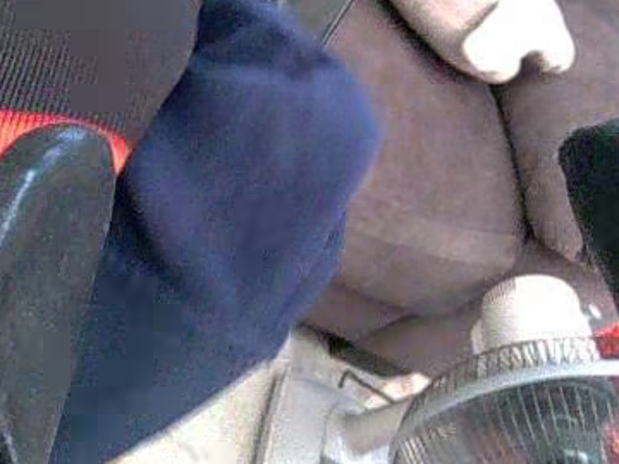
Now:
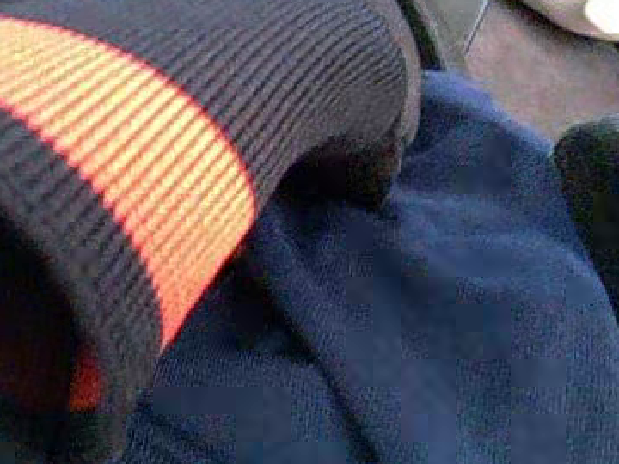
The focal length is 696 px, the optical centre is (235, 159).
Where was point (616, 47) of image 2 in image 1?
[489, 88]
